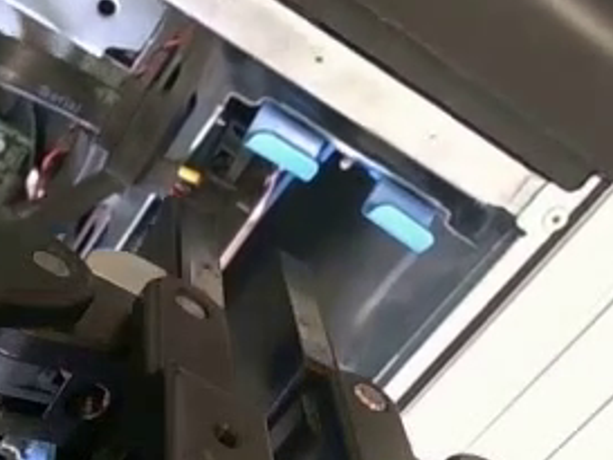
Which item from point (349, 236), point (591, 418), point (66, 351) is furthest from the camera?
point (591, 418)

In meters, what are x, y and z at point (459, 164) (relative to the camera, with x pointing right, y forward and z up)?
(0.030, 0.186, 0.013)

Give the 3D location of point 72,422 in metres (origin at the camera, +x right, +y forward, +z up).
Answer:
(-0.029, 0.107, -0.024)

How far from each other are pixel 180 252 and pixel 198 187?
0.06 metres

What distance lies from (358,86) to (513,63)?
29 millimetres

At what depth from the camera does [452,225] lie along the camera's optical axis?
0.21m

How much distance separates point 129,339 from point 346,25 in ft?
0.27

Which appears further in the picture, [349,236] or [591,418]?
[591,418]

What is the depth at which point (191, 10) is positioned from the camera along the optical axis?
0.17 m

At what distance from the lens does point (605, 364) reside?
16.44 inches

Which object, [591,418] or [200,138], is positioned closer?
[200,138]

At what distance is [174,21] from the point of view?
0.23m

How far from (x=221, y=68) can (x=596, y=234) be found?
0.24 metres

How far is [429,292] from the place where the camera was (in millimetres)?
221

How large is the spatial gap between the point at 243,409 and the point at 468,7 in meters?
0.10

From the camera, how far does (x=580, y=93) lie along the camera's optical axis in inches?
7.14

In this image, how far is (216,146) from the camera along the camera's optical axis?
197mm

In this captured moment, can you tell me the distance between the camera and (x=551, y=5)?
17.6cm

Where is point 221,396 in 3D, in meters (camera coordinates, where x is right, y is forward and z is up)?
(-0.010, 0.098, -0.019)

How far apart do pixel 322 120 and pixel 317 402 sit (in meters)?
0.08

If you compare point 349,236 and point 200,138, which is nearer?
point 200,138

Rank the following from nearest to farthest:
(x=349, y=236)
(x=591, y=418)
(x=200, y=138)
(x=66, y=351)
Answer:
(x=66, y=351), (x=200, y=138), (x=349, y=236), (x=591, y=418)

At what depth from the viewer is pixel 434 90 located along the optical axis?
17.8 cm
